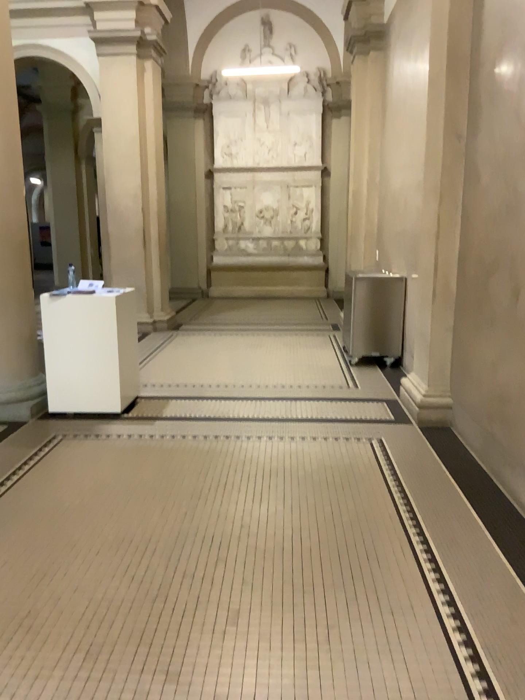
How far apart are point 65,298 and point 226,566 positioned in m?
2.81

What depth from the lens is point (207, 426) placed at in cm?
460

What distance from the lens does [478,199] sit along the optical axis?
3.88 m

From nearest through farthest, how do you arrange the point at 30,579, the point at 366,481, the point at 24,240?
1. the point at 30,579
2. the point at 366,481
3. the point at 24,240

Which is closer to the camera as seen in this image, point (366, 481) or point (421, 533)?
point (421, 533)

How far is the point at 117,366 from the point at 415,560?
2904 mm

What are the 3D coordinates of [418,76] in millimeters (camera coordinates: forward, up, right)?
(4914, 2234, 1320)

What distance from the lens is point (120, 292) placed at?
15.6 feet

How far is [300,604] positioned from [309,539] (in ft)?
1.70

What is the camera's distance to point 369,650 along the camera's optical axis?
210cm

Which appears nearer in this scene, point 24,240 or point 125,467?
point 125,467

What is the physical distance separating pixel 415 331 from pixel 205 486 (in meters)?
2.27

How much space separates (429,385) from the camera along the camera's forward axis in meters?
4.68

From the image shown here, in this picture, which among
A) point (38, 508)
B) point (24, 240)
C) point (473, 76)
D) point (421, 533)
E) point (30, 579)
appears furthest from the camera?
point (24, 240)

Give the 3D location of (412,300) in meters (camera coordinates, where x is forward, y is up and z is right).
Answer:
(4.77, 0.34, 1.24)

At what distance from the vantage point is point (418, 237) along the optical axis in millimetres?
4652

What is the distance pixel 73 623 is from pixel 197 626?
1.55 ft

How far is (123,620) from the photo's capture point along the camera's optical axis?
2.26 m

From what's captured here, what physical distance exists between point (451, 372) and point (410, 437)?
24.8 inches

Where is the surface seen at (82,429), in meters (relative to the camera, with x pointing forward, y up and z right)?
(4.50, -0.67, -1.38)

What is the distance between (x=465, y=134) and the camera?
4160mm

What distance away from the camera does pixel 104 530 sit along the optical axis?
9.64 ft
